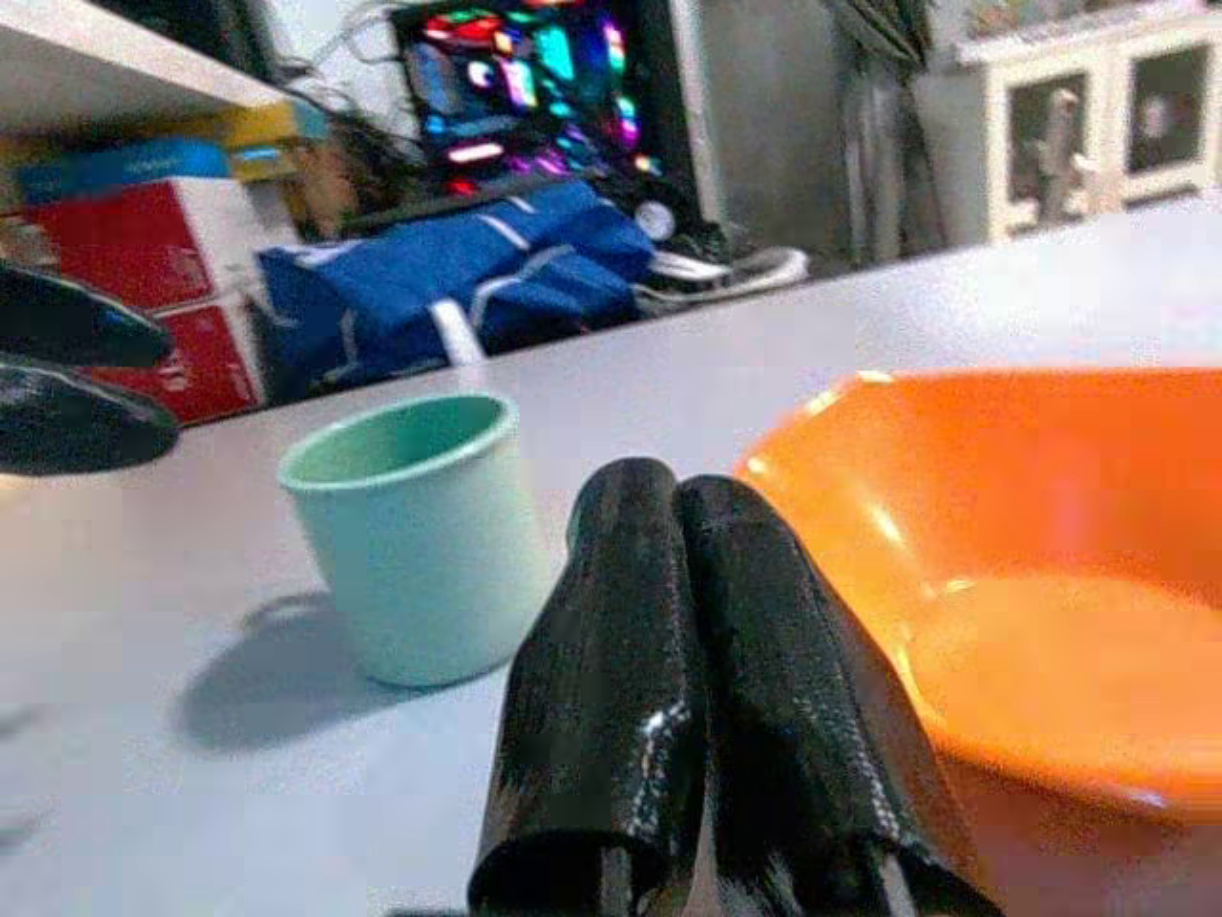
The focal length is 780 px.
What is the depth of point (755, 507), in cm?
8.2
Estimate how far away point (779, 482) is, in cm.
24.0
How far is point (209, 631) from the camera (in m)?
0.328
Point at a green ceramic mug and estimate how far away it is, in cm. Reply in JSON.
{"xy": [409, 491], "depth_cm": 23.2}
